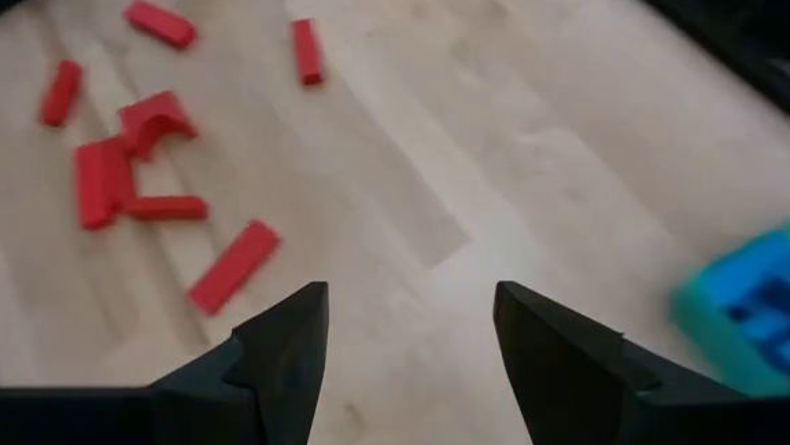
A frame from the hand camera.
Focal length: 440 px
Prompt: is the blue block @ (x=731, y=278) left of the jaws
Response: No

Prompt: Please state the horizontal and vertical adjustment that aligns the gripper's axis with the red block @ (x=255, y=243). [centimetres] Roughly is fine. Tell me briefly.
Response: Move 11 cm left and 10 cm down.

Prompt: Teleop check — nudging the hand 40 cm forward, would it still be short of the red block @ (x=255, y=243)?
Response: No

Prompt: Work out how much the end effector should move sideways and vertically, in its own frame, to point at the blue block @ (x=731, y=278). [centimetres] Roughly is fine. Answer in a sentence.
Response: It's 24 cm right and 9 cm down in the gripper's frame.

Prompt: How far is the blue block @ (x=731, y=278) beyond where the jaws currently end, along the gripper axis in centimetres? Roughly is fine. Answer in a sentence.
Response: Only counting the approach direction, the blue block @ (x=731, y=278) is forward of the fingertip plane by 17 cm.

